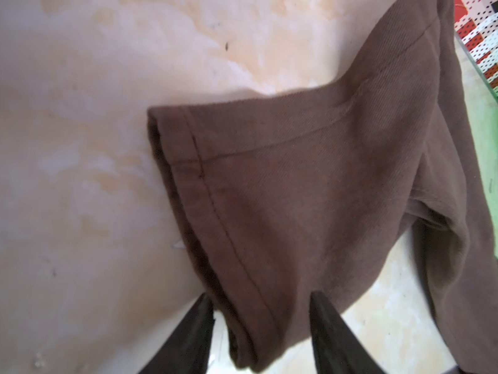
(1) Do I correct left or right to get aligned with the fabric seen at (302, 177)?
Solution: Right.
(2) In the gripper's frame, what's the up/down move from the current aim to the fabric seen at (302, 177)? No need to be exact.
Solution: 4 cm up.
